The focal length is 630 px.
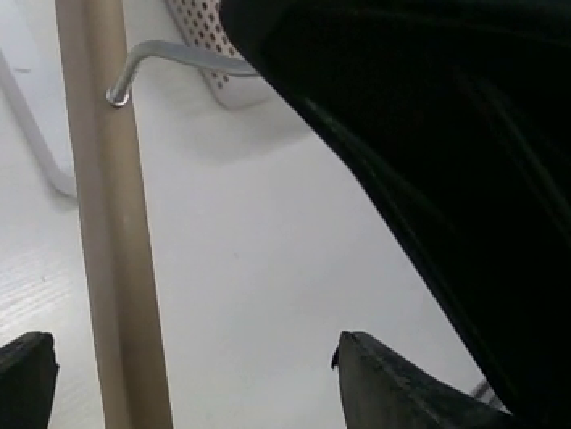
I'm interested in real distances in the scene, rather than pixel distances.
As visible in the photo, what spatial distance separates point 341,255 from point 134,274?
1.562ft

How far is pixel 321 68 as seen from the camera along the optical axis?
0.085m

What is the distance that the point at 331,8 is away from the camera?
0.078 meters

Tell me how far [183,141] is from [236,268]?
0.115 meters

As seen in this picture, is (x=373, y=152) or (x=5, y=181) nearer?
(x=373, y=152)

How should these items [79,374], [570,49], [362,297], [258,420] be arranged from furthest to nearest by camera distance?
[362,297] → [258,420] → [79,374] → [570,49]

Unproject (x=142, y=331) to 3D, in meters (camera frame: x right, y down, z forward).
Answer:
(-0.031, 0.025, 0.134)

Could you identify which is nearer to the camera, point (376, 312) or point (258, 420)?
point (258, 420)

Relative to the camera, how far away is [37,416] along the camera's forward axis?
0.130 metres

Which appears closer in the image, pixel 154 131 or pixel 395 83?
pixel 395 83

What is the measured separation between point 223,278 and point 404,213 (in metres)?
0.423

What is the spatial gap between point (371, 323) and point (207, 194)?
20.3 cm

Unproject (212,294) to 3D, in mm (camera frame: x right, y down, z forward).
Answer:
(-58, 63, 492)

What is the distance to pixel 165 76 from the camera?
538 millimetres

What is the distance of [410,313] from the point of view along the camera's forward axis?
0.640 metres

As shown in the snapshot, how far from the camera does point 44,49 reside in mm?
467

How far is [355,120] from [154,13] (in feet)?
1.667

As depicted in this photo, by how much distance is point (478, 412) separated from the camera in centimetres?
9.3

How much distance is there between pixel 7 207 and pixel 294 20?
376mm

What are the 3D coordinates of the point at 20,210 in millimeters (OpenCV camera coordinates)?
(-179, -3, 413)

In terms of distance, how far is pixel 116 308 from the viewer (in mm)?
133

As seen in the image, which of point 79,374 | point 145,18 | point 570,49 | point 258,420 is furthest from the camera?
point 145,18

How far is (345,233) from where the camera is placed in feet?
2.028
